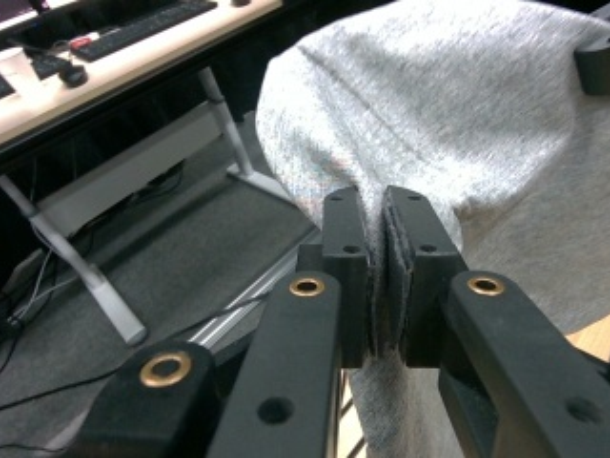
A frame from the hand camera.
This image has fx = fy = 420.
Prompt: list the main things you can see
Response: gripper, grey cloth, desk, keyboard, white cup, cables, carpet

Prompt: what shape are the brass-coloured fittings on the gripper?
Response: round rings

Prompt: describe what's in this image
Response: A black gripper is pinching a piece of light grey fabric, with a desk and a dark carpeted floor in the background.

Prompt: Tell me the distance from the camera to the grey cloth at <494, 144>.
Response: 15.3 centimetres or so.

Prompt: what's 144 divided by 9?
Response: 144 divided by 9 is 16.

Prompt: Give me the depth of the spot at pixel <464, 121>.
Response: It's 15.2 centimetres away.

